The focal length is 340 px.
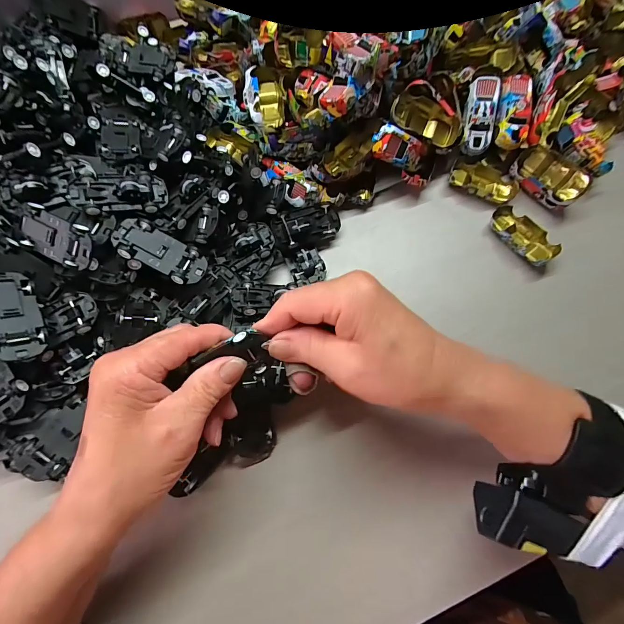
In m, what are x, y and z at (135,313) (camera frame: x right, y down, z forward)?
(-0.129, 0.001, 0.251)

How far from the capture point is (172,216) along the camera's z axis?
26.9 centimetres

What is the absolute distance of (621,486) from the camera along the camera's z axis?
0.604 ft

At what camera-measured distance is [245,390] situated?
25.6cm

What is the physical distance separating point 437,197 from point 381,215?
0.059m

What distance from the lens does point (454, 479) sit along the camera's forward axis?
0.827 ft

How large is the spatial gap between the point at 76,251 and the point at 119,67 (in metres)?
0.222

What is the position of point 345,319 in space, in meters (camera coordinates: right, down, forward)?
(0.018, 0.004, 0.182)

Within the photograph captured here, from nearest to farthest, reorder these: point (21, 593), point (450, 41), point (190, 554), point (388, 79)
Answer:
point (21, 593) < point (190, 554) < point (388, 79) < point (450, 41)

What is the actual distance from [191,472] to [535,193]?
38.4cm

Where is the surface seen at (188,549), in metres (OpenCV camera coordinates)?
(-0.086, 0.165, 0.239)

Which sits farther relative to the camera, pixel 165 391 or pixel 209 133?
pixel 209 133

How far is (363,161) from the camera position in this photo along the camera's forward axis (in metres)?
0.306

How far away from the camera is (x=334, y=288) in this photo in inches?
7.22

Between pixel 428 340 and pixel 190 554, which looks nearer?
pixel 428 340

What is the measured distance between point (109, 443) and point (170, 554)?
125 mm

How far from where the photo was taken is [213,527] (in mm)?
246

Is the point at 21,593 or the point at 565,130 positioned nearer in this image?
the point at 21,593

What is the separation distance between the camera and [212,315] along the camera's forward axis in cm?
27.6

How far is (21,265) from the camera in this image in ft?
0.794

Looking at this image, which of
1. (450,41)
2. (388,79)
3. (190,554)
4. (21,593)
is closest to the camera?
(21,593)

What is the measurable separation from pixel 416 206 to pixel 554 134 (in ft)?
0.486

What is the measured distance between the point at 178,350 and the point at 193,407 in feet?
0.107
